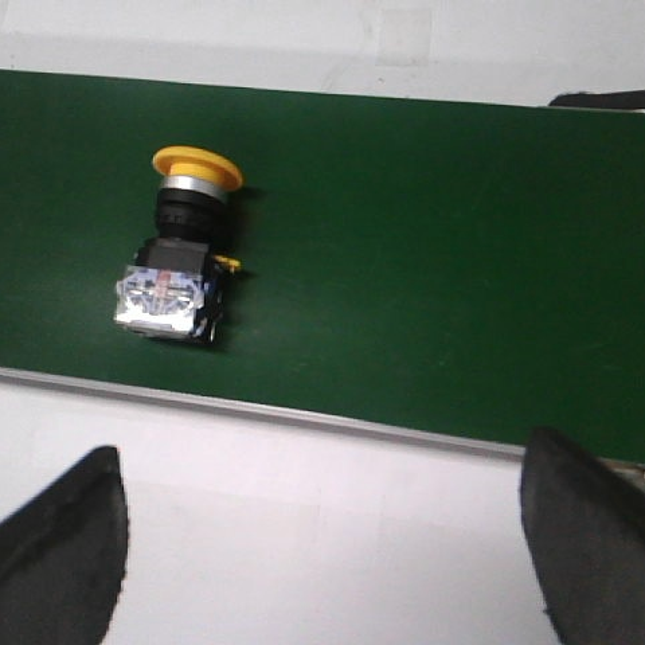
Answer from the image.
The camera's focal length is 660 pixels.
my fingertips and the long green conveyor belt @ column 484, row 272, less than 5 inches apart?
no
